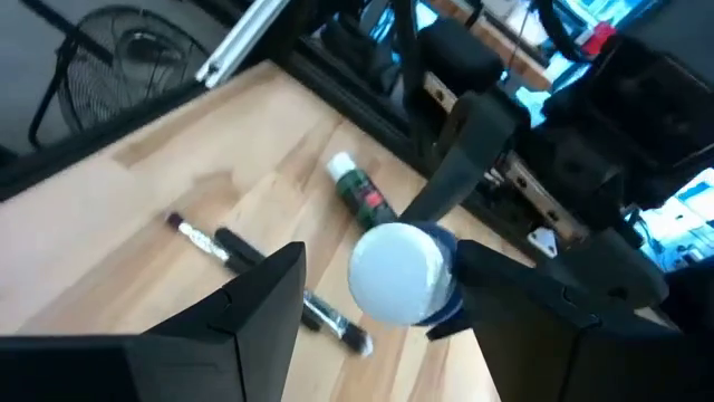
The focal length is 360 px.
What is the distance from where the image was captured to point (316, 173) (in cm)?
36.4

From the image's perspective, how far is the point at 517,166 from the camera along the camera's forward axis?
16.9 cm

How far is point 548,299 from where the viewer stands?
0.07 m

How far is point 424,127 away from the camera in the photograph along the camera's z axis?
0.21 metres

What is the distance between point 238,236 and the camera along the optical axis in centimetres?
26.7

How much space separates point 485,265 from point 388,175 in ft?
1.12

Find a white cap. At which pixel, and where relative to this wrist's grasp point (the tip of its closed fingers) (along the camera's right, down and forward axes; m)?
(403, 271), offset (0.002, 0.000, -0.014)

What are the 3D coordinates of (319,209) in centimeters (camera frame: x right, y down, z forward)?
(-3.4, 0.9, 33.7)

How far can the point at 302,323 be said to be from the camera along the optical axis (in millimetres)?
263

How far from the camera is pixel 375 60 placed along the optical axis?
49.8cm

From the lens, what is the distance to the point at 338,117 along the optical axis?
444mm

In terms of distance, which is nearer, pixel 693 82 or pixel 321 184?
pixel 693 82

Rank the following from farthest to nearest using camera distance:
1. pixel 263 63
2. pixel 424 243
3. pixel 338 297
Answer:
1. pixel 263 63
2. pixel 338 297
3. pixel 424 243

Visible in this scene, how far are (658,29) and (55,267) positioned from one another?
0.960 ft

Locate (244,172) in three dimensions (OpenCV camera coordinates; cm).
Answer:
(-9.7, -2.3, 31.6)

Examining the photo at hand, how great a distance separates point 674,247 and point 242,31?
417.4 centimetres

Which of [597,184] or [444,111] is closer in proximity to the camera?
[597,184]

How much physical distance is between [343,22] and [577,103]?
444mm
